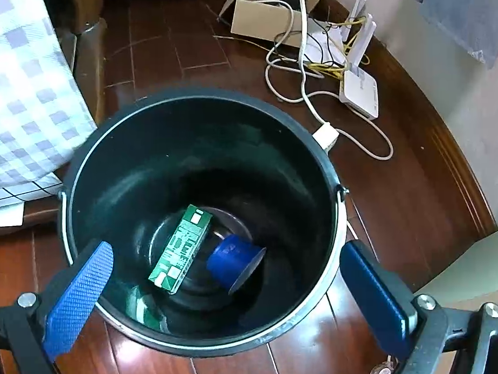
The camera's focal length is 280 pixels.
Prompt: Imagine someone sliding the router located at (359, 90) over to the blue paper cup located at (233, 259). Right or left, in the image?
Response: left

Prompt: Quick one: is the router located at (359, 90) closer to the lens than the black bin located at (203, 104), or farther?
Response: farther

Prompt: In terms of the image's left and right, which way does the green milk carton located at (181, 253) go to reach the router located at (359, 90)?
Response: right

Prompt: Look at the router located at (359, 90). Is the green milk carton located at (181, 253) closer to the camera than that, or farther?
Response: closer

Prompt: is the black bin located at (203, 104) left or right of the router located at (359, 90) in this picture?
Response: left

Prompt: Pick the cardboard box located at (253, 18) as your reference: is the router located at (359, 90) to the left or to the right in the frame?
Response: right

